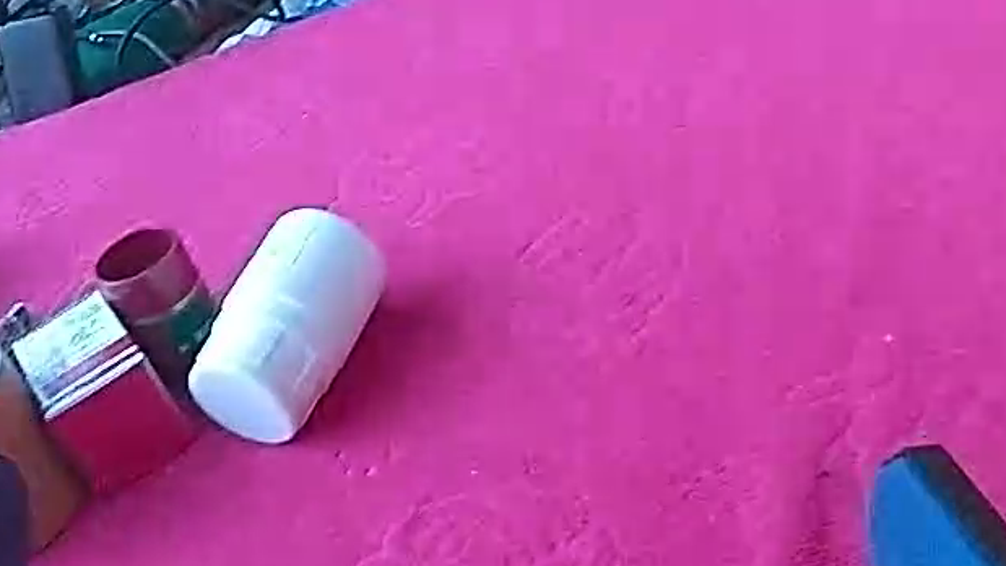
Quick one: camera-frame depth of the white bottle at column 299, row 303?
0.257 metres
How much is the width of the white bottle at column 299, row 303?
0.035 metres
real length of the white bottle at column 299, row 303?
0.066 metres
